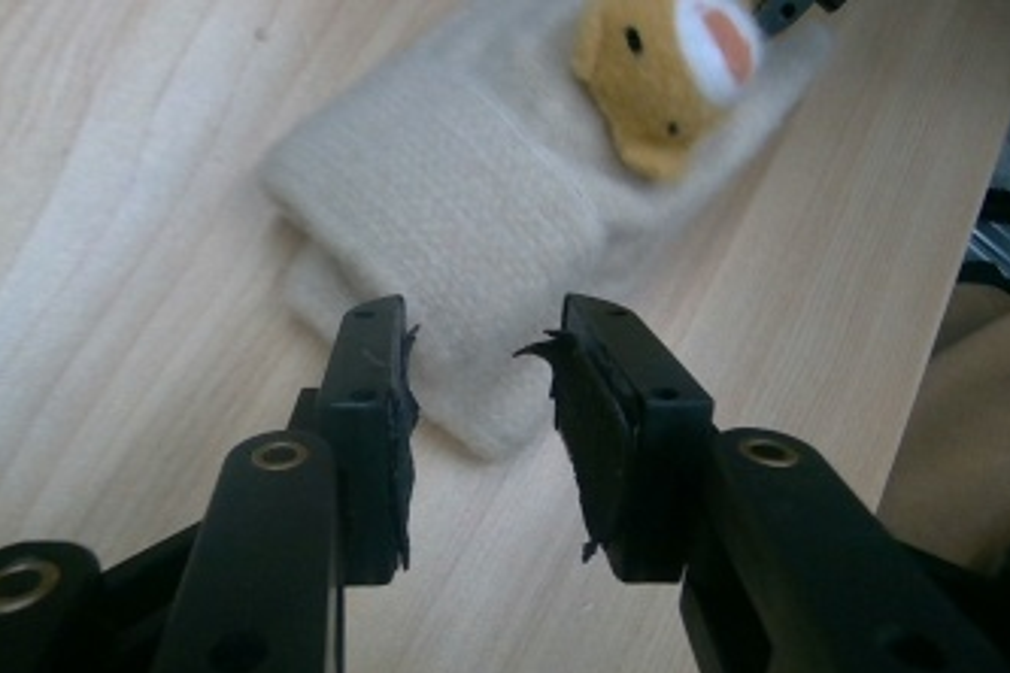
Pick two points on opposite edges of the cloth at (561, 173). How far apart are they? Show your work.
Actual size ≈ 8.9 cm
Opposite edges: (404, 55), (658, 247)
Size in pixels = √((658 − 404)² + (247 − 55)²) = 318 px
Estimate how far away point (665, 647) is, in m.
0.179
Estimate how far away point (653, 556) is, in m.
0.084
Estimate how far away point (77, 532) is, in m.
0.149
